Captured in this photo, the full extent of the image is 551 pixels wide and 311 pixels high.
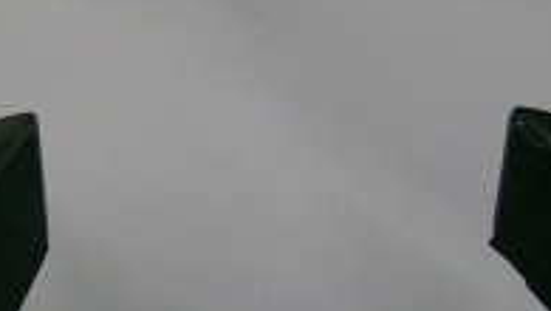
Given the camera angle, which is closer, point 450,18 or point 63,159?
point 63,159

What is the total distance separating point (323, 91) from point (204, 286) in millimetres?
83

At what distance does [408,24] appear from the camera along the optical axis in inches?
9.46

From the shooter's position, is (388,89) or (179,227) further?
(388,89)

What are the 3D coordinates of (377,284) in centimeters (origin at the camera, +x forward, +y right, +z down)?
(15.9, 2.5, 3.2)

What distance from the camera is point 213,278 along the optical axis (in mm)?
149

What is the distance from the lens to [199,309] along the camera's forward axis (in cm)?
14.3

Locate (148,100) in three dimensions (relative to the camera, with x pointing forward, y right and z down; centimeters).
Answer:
(18.2, -3.9, -1.7)

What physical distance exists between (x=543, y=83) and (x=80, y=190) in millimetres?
170

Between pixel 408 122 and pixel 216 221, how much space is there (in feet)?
0.25

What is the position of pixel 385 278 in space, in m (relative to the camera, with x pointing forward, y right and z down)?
(0.160, 0.027, 0.030)

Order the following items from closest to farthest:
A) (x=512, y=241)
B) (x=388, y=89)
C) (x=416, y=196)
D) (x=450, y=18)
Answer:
(x=512, y=241) < (x=416, y=196) < (x=388, y=89) < (x=450, y=18)

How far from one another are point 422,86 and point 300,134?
0.05 meters

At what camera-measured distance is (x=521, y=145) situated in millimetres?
94

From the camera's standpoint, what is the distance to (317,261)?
159 millimetres

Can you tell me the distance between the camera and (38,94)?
0.17 metres

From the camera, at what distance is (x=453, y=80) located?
0.725 feet

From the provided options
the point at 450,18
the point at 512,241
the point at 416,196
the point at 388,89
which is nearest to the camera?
the point at 512,241

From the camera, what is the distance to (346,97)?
0.665 ft

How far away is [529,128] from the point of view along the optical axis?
0.09 meters

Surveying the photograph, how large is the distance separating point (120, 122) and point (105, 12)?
0.173ft

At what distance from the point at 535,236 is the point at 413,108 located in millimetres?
116

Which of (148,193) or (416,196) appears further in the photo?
(416,196)
